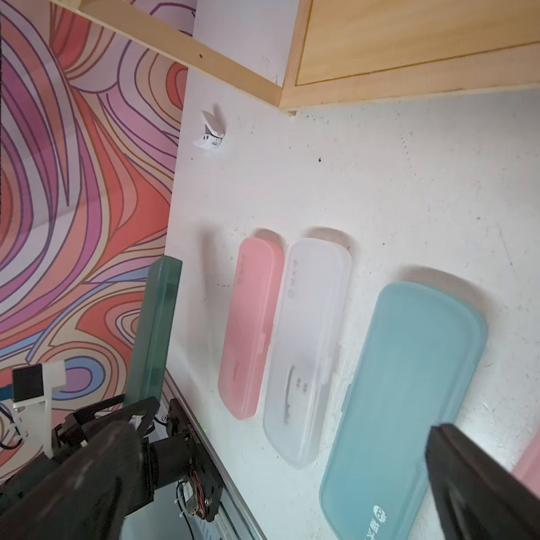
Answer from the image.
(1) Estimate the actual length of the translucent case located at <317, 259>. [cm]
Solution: It measures roughly 21.5 cm.
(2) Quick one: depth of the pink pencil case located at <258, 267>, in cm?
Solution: The camera is 36.6 cm from the pink pencil case located at <258, 267>.
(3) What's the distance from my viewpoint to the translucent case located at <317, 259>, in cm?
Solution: It's roughly 29.1 cm from the lens.
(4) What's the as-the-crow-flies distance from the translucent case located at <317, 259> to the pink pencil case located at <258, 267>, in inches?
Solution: Somewhere around 3.9 in.
